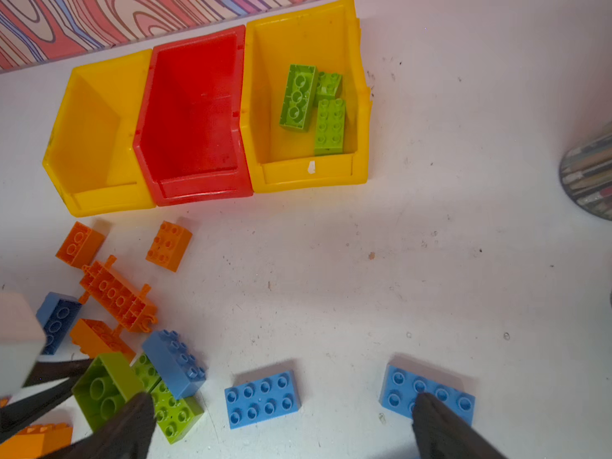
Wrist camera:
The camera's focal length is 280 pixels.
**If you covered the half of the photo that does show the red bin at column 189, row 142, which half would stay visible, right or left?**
Right

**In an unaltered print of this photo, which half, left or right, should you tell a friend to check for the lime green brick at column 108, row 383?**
Left

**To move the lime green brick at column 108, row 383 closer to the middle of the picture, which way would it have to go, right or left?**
Right

